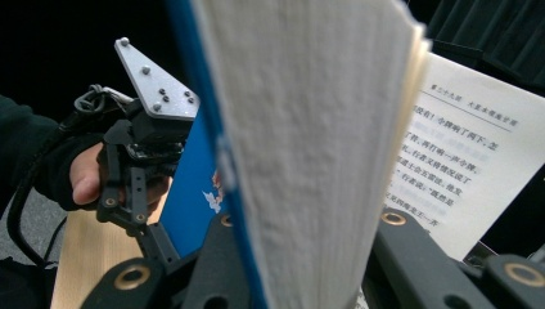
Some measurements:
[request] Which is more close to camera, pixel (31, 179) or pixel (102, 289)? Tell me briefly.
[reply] Looks like pixel (102, 289).
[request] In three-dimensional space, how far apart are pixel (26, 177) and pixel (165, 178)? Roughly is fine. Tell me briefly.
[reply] About 16 centimeters.
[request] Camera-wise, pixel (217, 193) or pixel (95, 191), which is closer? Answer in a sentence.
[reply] It's pixel (217, 193).
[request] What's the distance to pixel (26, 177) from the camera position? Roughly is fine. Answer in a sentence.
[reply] The camera is 28 centimeters from pixel (26, 177).
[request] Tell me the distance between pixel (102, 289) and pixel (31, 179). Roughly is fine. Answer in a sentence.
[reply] I'd say 30 centimeters.
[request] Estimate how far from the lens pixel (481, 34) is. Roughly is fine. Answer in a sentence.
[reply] The depth is 173 centimeters.
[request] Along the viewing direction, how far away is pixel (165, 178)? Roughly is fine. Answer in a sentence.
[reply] The depth is 24 centimeters.
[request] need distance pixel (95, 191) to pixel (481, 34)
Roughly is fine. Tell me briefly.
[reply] Just about 224 centimeters.
